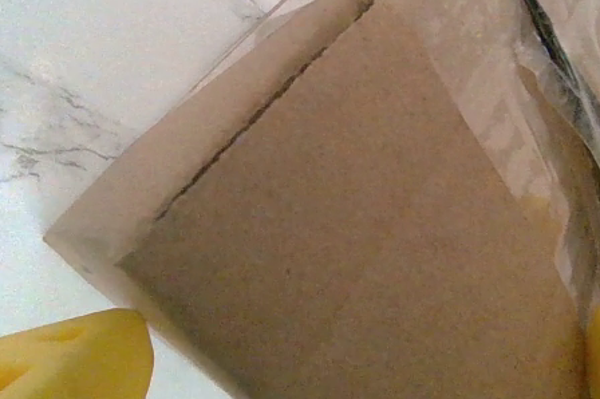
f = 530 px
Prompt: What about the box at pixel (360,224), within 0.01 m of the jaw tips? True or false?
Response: false

